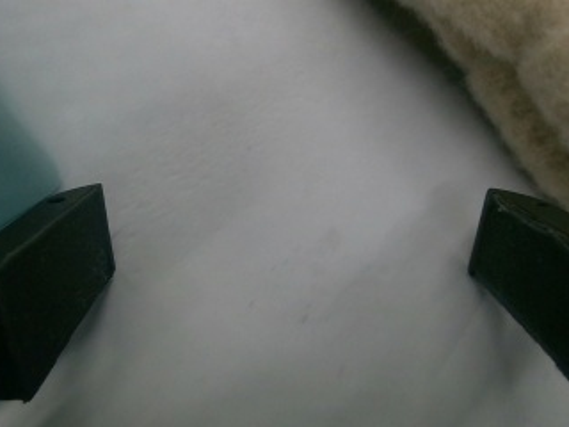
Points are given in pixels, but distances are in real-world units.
Operator: Measure the point at (66,232) to the point at (411,193), straight line.
Robot: 3.4 inches
Operator: Say whether the point at (424,112) sits closer to the lens than the point at (20,404) does. Yes or no?
Robot: No
Operator: Which is at a greater distance from the camera, the point at (509,29) or the point at (96,232)?
Robot: The point at (509,29)
